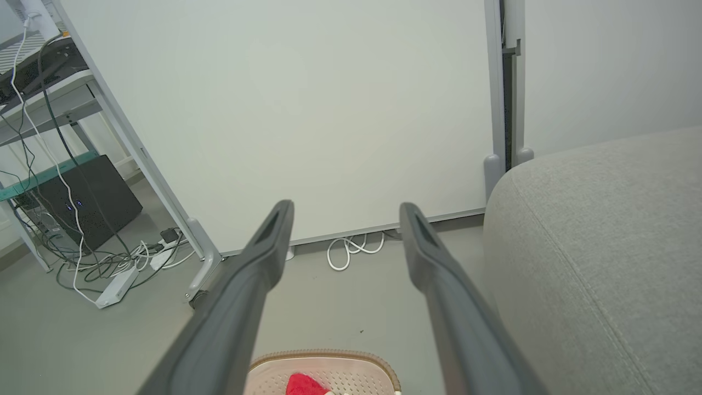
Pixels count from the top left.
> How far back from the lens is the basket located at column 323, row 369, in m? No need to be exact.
It's roughly 0.47 metres from the lens.
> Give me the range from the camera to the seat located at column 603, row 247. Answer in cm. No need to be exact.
I'd say 25 centimetres.
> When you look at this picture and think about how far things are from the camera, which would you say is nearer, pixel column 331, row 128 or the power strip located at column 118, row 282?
Pixel column 331, row 128, it seems.
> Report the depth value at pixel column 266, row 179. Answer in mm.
Approximately 800 millimetres.
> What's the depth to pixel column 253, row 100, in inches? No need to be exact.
27 inches.
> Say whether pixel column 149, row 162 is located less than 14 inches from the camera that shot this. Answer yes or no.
no
